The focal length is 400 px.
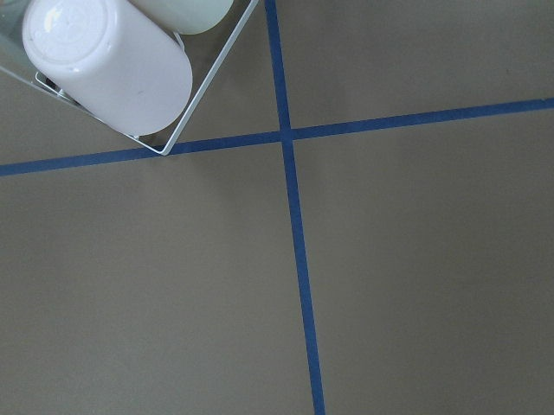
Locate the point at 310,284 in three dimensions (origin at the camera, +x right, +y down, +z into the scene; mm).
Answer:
(30, 68, 365)

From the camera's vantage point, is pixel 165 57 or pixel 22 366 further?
pixel 22 366

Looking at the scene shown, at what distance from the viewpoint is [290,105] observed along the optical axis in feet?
1.19

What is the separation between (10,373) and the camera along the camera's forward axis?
1.206 ft

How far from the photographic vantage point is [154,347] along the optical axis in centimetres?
36.7

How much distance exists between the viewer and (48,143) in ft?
1.20

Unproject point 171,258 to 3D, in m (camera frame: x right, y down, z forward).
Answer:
(-0.096, 0.044, 0.365)

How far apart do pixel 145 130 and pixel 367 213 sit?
20.1cm

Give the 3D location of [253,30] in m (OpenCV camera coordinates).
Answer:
(-0.022, -0.161, 0.361)

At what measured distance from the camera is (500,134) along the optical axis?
36.1 cm

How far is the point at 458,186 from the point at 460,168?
0.054ft

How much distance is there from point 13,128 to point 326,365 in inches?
14.07

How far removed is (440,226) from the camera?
0.36m

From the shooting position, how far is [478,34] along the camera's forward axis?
360 millimetres

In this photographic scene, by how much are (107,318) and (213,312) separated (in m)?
0.10

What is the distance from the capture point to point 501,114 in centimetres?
36.1

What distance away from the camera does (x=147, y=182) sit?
14.34 inches

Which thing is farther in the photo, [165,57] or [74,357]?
[74,357]

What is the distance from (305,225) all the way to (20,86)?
0.945 feet

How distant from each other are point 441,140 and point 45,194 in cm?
36.2
